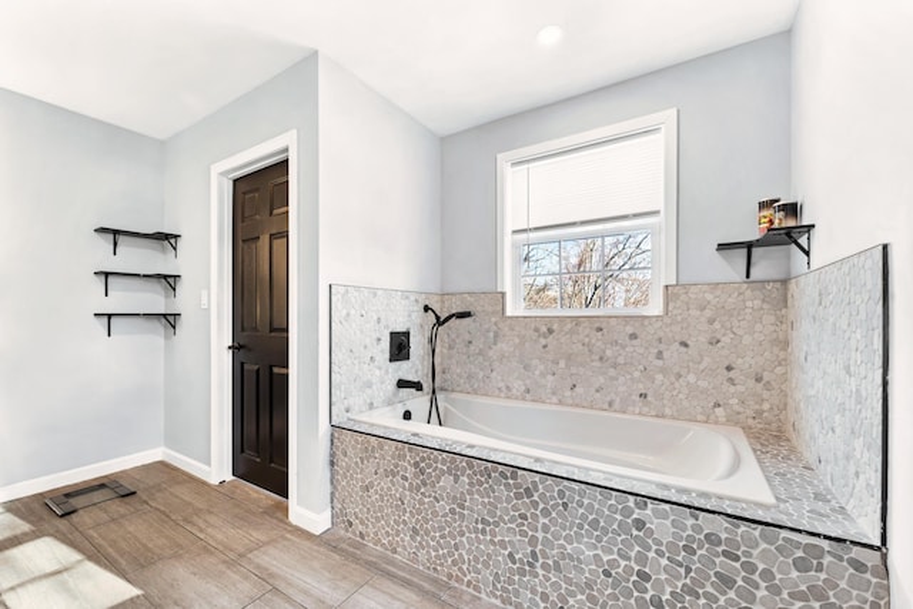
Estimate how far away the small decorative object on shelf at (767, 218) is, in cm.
177.8
